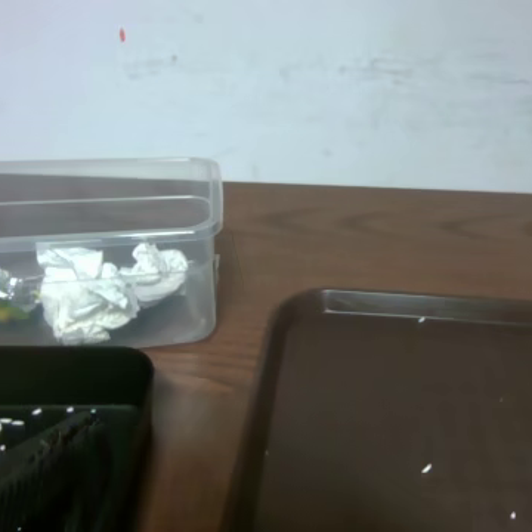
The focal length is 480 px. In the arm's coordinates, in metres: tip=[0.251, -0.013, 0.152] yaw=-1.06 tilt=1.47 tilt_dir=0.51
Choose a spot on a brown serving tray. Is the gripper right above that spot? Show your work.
Brown serving tray: pixel (417, 390)
Where the gripper would land: below the image
Offset right in the image ≈ 0.070 m
Offset up in the image ≈ 0.167 m
Image right, in the arm's axes = (cos(yaw), sin(yaw)) = (cos(-1.06), sin(-1.06)) = (0.489, -0.872)
Image up, in the arm's axes = (-sin(yaw), cos(yaw)) = (0.872, 0.489)
Move = offset right × image right + offset up × image up = 0.070 × (0.489, -0.872) + 0.167 × (0.872, 0.489) = (0.180, 0.021) m
New position = tip + move = (0.251, -0.013) + (0.180, 0.021) = (0.431, 0.008) m
Length of the move = √(0.180² + 0.021²) = 0.181 m
Lined up (within 0.02 m)? 0.181 ≥ 0.02, so no
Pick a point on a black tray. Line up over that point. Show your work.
Black tray: pixel (6, 379)
Where the gripper would land: below the image
Offset right in the image ≈ -0.186 m
Offset up in the image ≈ 0.145 m
Image right, in the arm's axes = (cos(yaw), sin(yaw)) = (cos(-1.06), sin(-1.06)) = (0.489, -0.872)
Image up, in the arm's axes = (-sin(yaw), cos(yaw)) = (0.872, 0.489)
Move = offset right × image right + offset up × image up = -0.186 × (0.489, -0.872) + 0.145 × (0.872, 0.489) = (0.035, 0.233) m
New position = tip + move = (0.251, -0.013) + (0.035, 0.233) = (0.286, 0.220) m
Length of the move = √(0.035² + 0.233²) = 0.236 m
Already lined up (within 0.02 m)? 0.236 ≥ 0.02, so no
